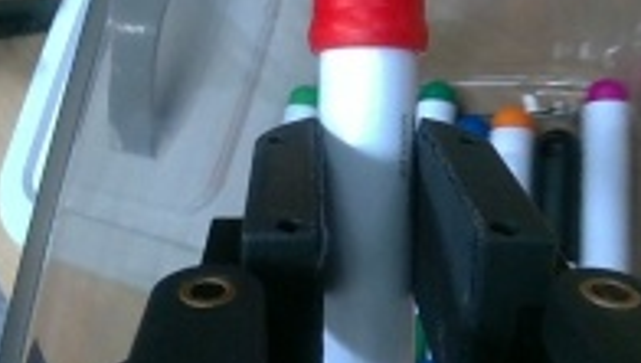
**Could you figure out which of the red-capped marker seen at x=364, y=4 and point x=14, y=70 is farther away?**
point x=14, y=70

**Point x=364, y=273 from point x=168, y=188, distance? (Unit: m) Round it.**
0.24

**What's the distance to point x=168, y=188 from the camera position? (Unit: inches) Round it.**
13

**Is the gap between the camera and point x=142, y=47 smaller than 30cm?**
Yes

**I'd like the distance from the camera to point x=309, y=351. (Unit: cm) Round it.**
8

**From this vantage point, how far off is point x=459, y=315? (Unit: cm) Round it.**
8

